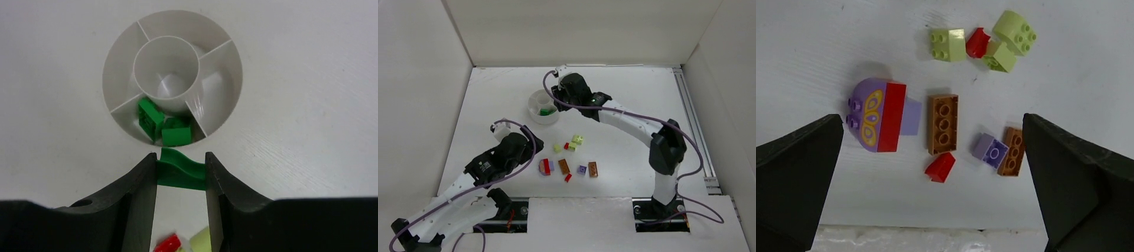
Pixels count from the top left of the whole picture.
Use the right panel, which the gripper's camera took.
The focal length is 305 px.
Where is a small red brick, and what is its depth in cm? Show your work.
Location: (940, 167)
Endpoints: (930, 178), (954, 157)
Size in pixels = √((954 - 930)² + (178 - 157)²) = 32 px
Actual size ≈ 3.5 cm
Distance from the camera = focal length · actual size / size in pixels = 305 · 3.5 / 32 = 33.4 cm
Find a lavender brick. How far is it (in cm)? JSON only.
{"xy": [990, 149], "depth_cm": 36.2}
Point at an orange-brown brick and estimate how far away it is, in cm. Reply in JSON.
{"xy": [942, 122], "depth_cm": 33.5}
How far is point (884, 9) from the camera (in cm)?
28.4
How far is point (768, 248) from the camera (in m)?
0.089
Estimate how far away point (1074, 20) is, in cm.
43.2
